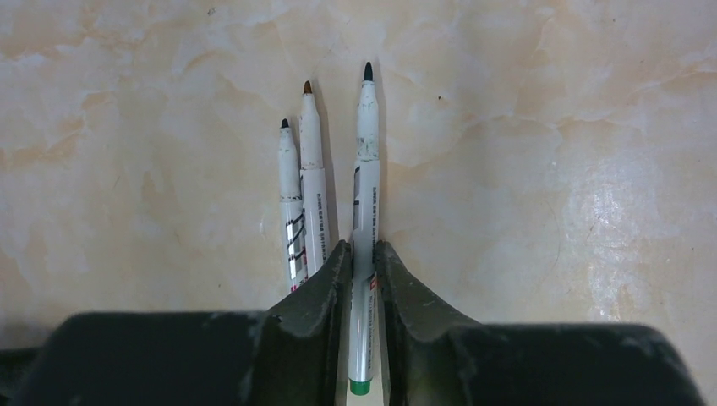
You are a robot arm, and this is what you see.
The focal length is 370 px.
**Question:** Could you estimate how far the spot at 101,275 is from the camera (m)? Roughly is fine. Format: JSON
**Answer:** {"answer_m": 0.18}

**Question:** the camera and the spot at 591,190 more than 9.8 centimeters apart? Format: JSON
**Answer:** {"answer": true}

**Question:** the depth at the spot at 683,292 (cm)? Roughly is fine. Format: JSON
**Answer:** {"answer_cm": 13}

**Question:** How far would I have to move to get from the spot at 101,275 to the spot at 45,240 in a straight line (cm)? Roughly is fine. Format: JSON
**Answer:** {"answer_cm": 4}

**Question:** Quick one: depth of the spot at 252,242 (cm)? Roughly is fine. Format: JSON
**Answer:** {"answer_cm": 16}

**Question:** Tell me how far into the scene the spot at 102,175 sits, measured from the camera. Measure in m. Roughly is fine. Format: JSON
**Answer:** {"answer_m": 0.17}

